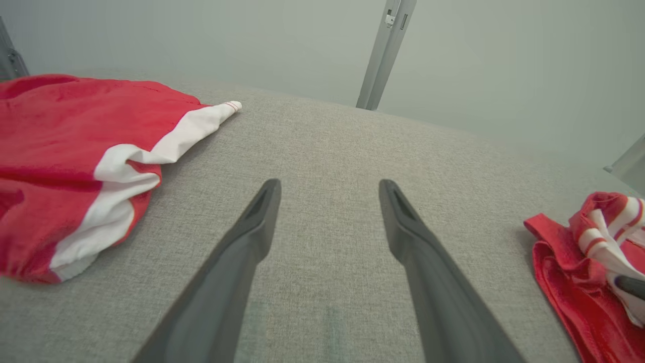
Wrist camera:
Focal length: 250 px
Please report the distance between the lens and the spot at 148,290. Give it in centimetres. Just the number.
14.0
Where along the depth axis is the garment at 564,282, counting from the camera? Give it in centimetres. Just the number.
19.2
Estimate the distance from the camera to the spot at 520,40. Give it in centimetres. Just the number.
59.0
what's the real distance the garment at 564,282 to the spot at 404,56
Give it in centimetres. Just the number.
58.4
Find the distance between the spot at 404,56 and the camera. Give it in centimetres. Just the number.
62.7
